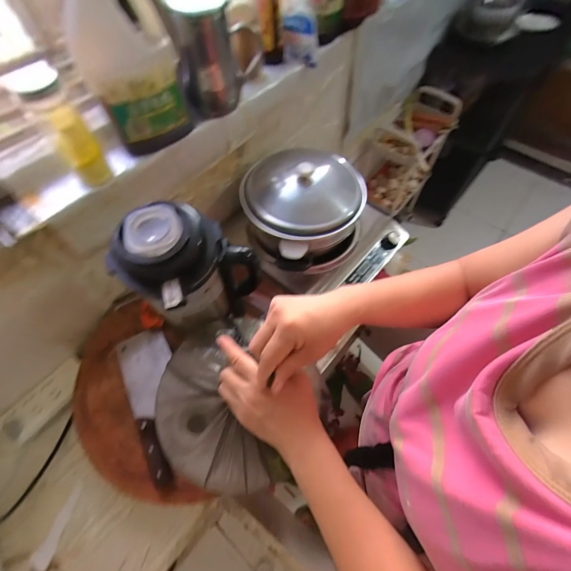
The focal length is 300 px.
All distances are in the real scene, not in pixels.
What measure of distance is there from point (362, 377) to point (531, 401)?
1.133m

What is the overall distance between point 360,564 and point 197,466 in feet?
0.709

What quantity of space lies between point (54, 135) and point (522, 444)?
0.639 m

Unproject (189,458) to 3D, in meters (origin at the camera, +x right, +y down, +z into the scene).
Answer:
(-0.126, 0.227, 0.395)

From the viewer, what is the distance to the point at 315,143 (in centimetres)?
89.6

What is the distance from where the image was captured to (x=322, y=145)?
0.920 metres

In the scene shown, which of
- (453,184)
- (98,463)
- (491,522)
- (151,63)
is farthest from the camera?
(453,184)

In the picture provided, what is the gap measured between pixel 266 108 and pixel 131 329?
1.897 feet

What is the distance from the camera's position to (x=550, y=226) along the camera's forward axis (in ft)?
0.982

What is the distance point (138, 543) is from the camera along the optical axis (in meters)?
0.528

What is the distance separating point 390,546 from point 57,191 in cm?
66.4

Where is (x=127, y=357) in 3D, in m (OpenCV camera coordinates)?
(-0.323, 0.146, 0.613)

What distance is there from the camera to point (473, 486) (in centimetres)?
21.9

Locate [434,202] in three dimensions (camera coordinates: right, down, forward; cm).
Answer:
(79.1, -44.3, 159.6)

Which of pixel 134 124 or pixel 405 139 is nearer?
pixel 134 124

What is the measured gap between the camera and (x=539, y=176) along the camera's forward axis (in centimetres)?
161.1

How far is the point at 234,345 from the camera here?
1.203ft

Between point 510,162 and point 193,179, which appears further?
point 510,162

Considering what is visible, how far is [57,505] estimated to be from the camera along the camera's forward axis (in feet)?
1.819

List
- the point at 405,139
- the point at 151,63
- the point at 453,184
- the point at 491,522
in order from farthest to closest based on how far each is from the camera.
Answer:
1. the point at 453,184
2. the point at 405,139
3. the point at 151,63
4. the point at 491,522

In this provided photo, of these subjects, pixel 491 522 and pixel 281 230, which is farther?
pixel 281 230

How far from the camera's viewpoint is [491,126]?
1.327 meters

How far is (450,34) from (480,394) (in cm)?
153.6
